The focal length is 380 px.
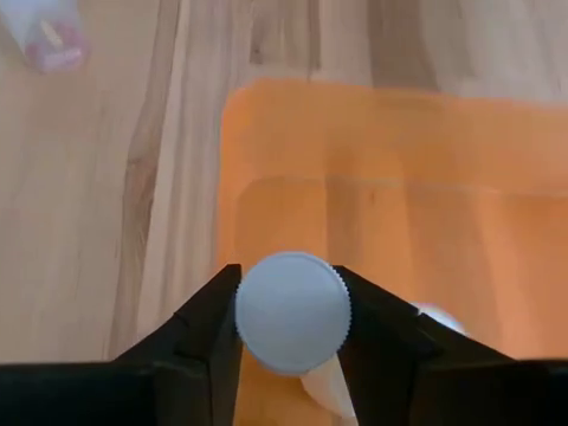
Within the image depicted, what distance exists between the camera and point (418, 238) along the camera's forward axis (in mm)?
201

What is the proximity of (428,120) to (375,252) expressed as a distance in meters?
0.067

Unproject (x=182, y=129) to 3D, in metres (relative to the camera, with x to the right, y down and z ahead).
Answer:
(-0.054, -0.044, 0.200)

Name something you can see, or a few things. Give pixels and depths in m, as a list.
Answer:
- pill bottle (291,312): 0.082 m
- orange basket (437,155): 0.204 m

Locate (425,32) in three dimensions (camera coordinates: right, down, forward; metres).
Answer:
(0.092, -0.118, 0.256)

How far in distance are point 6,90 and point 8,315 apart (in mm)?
118

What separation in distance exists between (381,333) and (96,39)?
223 mm

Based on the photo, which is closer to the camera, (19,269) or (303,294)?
(303,294)

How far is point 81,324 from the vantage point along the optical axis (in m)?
0.158

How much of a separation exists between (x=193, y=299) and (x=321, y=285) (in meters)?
0.028

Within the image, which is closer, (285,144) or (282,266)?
(282,266)

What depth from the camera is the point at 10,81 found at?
19.2 cm

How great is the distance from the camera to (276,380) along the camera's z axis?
0.165 metres

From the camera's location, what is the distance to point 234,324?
0.080 m

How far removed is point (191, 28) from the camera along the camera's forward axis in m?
0.225

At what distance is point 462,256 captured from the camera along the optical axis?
0.202 metres

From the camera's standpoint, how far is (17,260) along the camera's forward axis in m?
0.162

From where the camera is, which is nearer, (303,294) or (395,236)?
(303,294)
